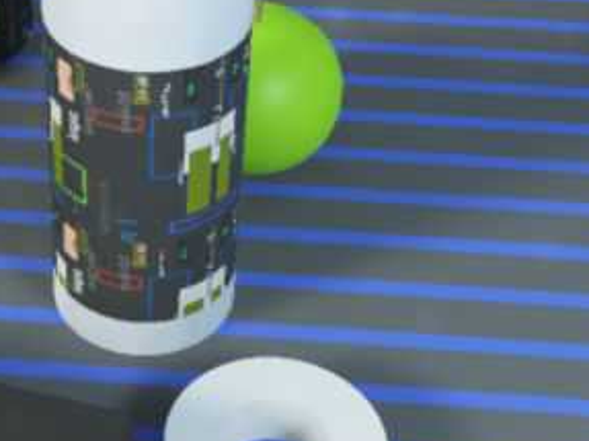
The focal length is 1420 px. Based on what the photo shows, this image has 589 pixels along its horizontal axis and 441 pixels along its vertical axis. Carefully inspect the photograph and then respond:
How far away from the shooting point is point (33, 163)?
52.9 cm

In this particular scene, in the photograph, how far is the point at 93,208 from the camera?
0.424 metres

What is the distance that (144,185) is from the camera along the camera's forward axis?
414 millimetres

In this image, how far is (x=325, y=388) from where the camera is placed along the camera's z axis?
1.425ft
